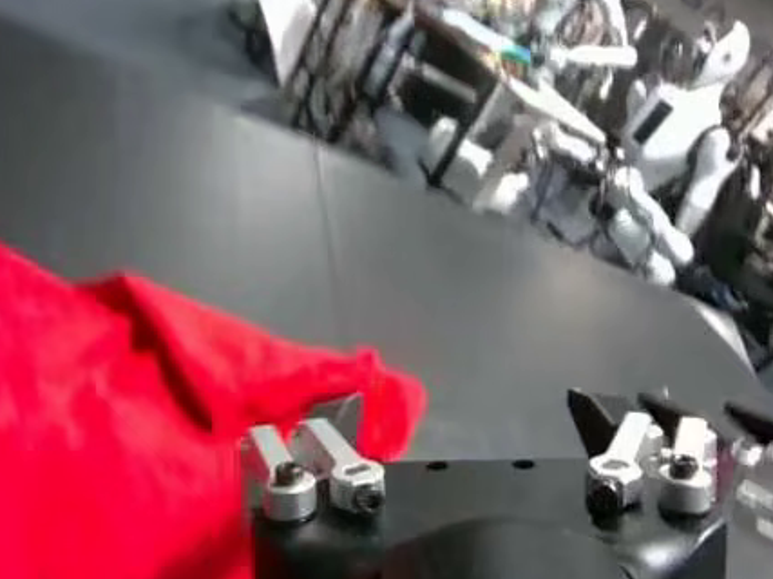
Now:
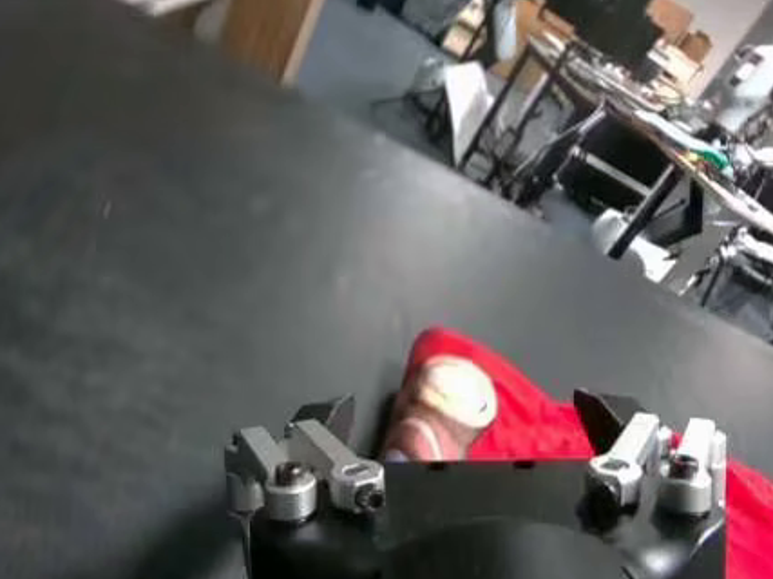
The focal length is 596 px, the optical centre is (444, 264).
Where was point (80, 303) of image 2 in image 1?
out of view
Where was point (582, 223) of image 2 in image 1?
[419, 136]
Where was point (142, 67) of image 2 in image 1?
out of view
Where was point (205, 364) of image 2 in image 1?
out of view
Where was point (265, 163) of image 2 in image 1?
out of view
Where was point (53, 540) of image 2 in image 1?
out of view
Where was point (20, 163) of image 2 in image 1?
out of view
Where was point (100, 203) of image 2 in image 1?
out of view
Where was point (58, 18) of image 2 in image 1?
out of view
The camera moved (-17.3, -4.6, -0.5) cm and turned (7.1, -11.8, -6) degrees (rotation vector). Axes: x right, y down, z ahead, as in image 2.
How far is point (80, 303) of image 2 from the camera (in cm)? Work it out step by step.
Match in image 1: out of view, so can't triangulate
Depth ≈ 23.5 cm
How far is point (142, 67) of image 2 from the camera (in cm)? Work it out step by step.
Match in image 1: out of view, so can't triangulate
Depth ≈ 42.1 cm
